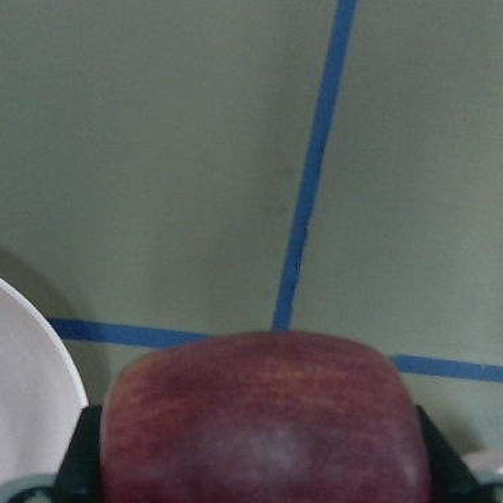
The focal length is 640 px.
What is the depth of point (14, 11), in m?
0.276
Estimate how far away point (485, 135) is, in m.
0.340
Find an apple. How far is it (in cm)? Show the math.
Position in the image: (266, 481)
Edges: (102, 473), (428, 473)
Size in the image = 428 - 102 = 326 px
True size ~ 6.2 cm
Depth = focal length * true size / size in the image = 640 * 6.2 / 326 = 12.2 cm
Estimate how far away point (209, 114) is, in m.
0.303
